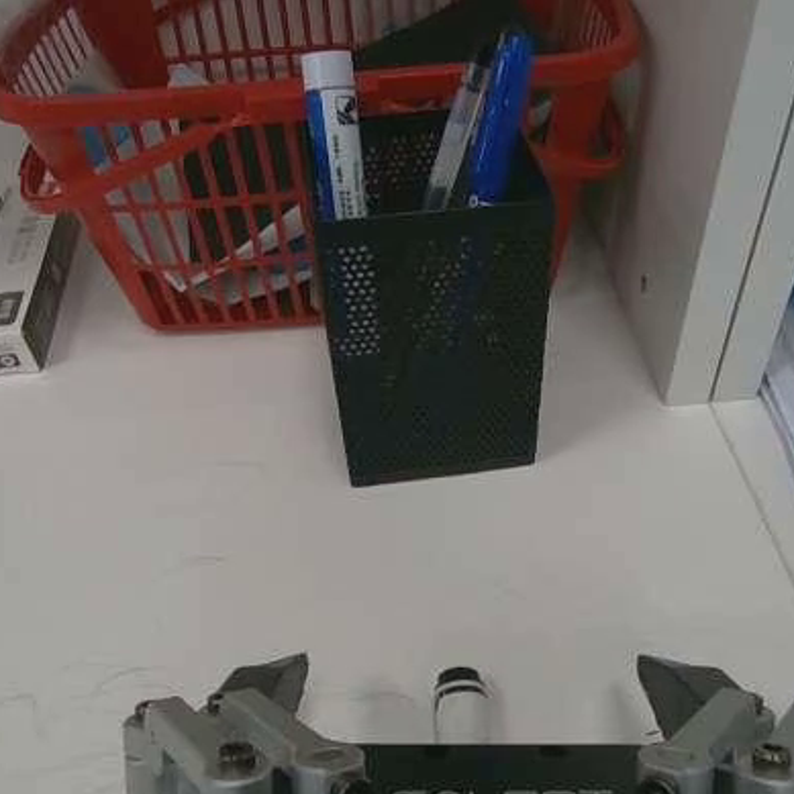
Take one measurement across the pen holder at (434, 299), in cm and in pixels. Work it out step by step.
Real size ≈ 12.7 cm
Edge pixels: (434, 113), (434, 474)
Size in pixels = 474 - 113 = 361 px
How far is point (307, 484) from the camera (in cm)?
30.6
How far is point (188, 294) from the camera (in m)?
0.357
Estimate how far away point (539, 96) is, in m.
0.295
